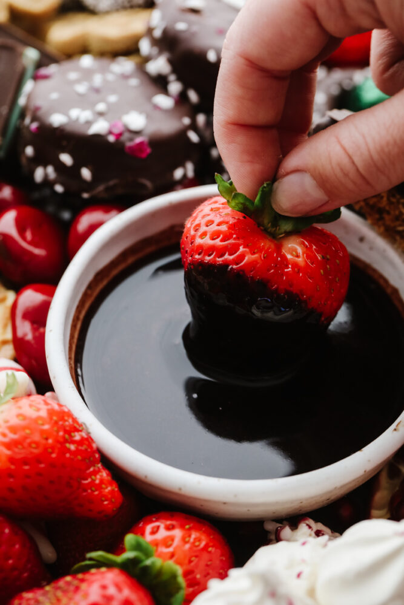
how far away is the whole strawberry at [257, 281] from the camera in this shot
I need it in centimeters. The camera is 17 centimetres from the whole strawberry at [257, 281].
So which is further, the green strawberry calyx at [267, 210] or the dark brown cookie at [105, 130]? The dark brown cookie is farther.
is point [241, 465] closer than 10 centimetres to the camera no
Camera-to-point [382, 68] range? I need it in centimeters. Depth: 20 centimetres.
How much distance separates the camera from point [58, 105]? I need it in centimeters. Close to 23 centimetres.
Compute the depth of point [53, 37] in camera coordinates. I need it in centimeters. It's 31 centimetres away.
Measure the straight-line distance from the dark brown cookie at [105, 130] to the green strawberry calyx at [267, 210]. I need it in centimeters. My estimate is 7 centimetres.
